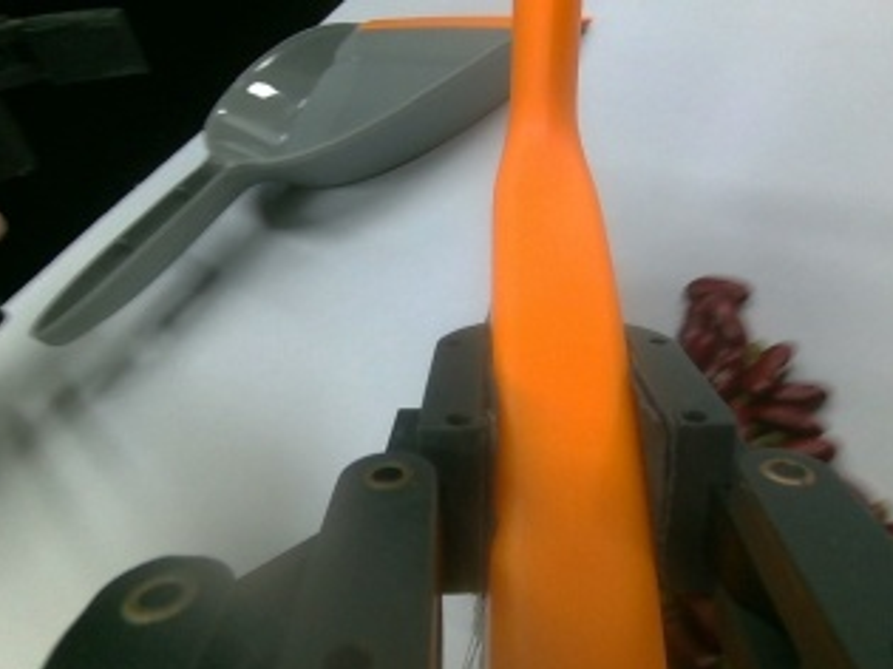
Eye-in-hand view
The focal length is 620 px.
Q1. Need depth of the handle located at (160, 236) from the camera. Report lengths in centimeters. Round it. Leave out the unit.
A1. 25

